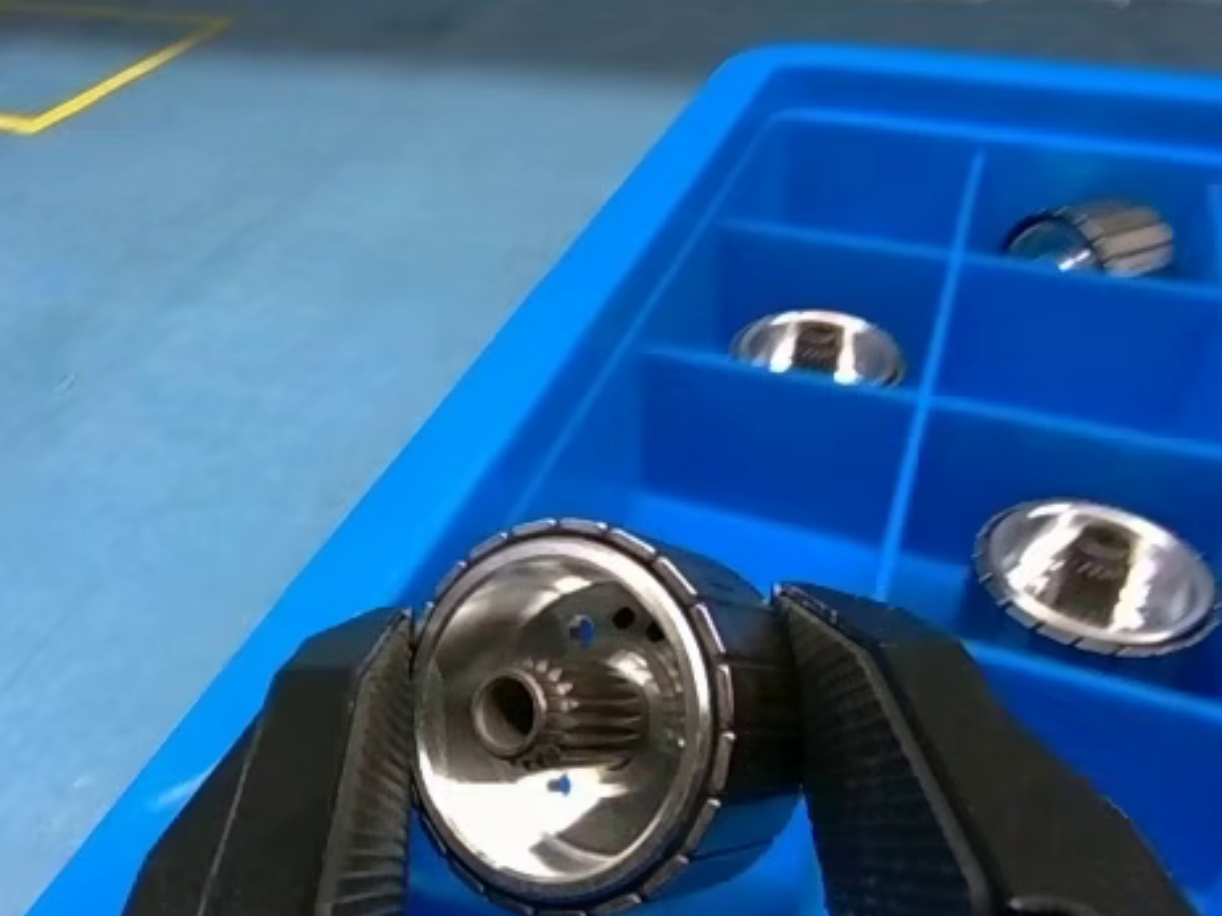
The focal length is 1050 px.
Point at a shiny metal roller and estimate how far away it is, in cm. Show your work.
Position in the image: (605, 729)
Edges: (601, 527), (610, 915)
Size in the image = √((610 − 601)² + (915 − 527)²) = 388 px
Real size ≈ 3.6 cm
Depth = focal length × real size / size in the image = 1050 × 3.6 / 388 = 9.7 cm
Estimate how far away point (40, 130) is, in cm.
46.4
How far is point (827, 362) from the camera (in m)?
0.211
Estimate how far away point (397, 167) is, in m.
0.403
